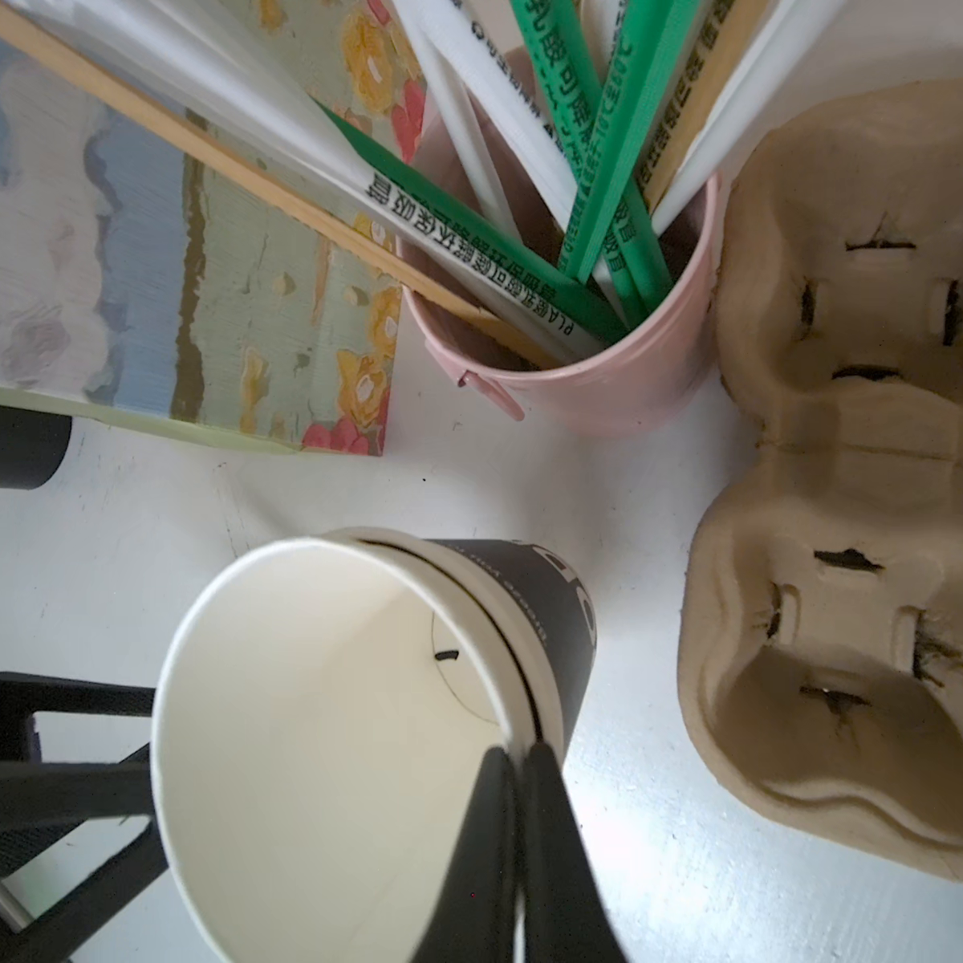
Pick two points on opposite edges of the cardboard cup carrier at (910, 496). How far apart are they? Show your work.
Actual size ≈ 21.1 cm
Opposite edges: (880, 857), (946, 79)
Apparent size = √((946 − 880)² + (857 − 79)²) = 781 px
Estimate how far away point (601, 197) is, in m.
0.150
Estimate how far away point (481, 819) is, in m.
0.074
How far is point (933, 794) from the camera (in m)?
0.155
